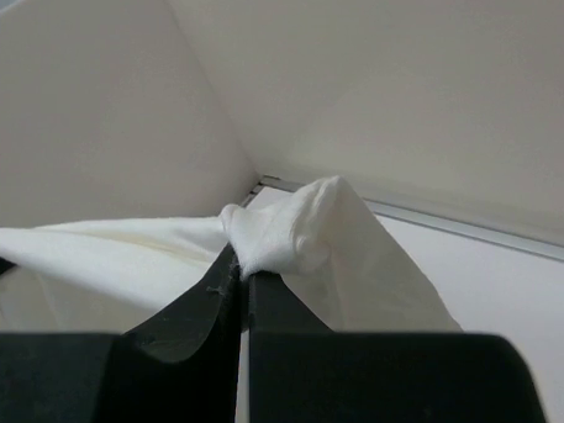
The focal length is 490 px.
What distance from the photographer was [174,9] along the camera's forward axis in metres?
0.844

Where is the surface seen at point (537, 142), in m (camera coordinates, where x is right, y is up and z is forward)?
(0.317, 0.086, 0.602)

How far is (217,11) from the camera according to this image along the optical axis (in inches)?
30.61

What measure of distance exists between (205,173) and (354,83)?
0.415 metres

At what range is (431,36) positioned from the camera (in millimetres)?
577

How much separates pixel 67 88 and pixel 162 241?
0.678 meters

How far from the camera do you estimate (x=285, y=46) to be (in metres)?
0.744

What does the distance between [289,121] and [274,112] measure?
1.36 inches

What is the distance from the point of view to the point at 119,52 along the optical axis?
80.9 cm

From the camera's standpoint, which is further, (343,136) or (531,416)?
(343,136)

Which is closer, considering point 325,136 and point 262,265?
point 262,265

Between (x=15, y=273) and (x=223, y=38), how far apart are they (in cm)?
64.3

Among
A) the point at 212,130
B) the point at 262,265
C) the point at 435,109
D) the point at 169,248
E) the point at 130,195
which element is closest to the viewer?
the point at 262,265

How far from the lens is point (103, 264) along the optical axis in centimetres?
19.5

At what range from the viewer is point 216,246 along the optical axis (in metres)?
0.164

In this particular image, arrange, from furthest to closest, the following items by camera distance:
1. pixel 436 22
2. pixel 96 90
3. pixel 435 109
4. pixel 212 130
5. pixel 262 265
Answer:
1. pixel 212 130
2. pixel 96 90
3. pixel 435 109
4. pixel 436 22
5. pixel 262 265

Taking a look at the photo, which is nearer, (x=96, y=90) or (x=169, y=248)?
(x=169, y=248)

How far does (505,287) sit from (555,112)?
0.259 m

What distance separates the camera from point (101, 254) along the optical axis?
198mm

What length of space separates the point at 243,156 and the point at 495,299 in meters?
0.602

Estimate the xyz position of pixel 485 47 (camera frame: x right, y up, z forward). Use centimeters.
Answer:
(23.1, 18.7, 54.5)

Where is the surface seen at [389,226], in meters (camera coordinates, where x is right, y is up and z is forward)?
(0.186, -0.025, 0.851)

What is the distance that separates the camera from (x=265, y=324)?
0.084m
